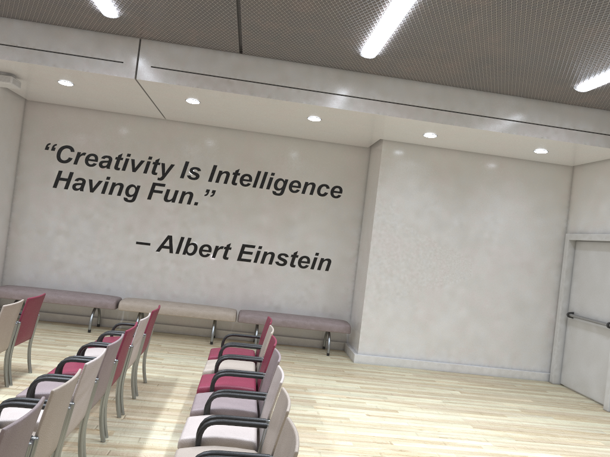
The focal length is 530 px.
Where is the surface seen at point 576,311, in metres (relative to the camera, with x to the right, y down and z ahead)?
(4.21, 1.28, 8.17)

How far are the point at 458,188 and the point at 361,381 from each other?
11.3ft

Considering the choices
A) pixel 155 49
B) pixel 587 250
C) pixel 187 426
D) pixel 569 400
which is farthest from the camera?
pixel 587 250

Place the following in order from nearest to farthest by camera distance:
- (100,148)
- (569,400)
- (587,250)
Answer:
(569,400)
(587,250)
(100,148)

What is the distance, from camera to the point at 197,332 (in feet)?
28.8

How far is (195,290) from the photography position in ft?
29.0

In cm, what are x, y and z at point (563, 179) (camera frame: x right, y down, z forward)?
(420, -81, 860)

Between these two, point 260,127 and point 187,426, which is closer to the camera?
point 187,426

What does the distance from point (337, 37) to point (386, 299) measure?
4.23 metres

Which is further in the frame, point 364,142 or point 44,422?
point 364,142

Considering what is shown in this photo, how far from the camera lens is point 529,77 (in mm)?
6135

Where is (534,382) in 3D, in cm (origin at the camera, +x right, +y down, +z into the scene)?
(361, 242, 833)

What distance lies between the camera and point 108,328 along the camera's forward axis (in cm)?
854

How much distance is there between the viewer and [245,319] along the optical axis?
8.33 metres

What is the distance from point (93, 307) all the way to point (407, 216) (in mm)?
5066

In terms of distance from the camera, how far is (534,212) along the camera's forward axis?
28.0ft

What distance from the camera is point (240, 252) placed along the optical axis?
29.2 feet

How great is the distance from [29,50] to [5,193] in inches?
114

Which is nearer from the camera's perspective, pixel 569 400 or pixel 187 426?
pixel 187 426

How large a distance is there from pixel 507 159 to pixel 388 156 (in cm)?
195

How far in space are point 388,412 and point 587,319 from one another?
380 centimetres

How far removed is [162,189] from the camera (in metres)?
8.77

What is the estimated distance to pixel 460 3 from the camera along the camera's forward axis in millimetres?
4553
